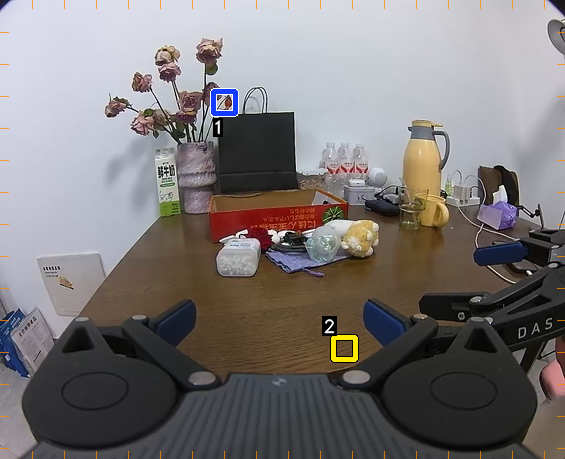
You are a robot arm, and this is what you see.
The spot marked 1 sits 67 centimetres from the camera.
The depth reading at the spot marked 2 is 27 centimetres.
